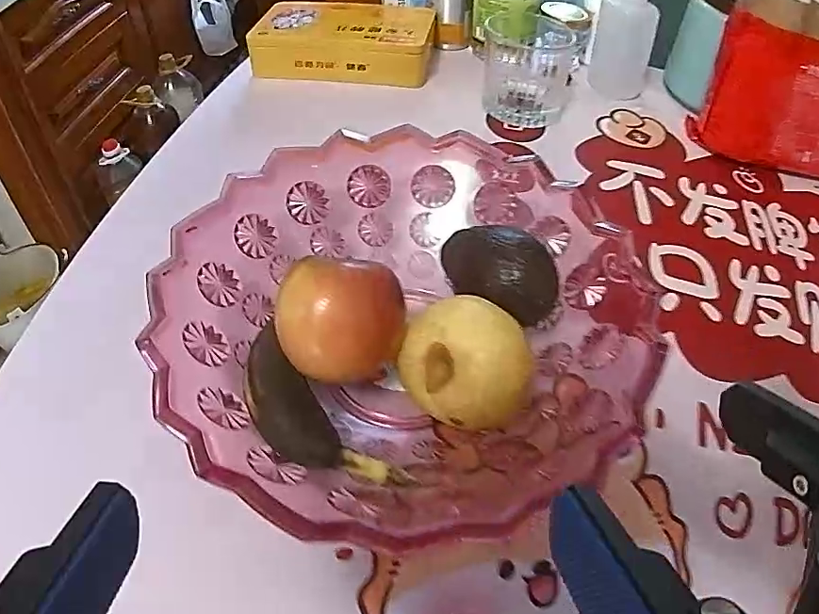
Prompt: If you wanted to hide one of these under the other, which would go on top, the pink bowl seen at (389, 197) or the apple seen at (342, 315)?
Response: the pink bowl

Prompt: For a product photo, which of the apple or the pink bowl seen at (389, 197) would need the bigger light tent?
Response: the pink bowl

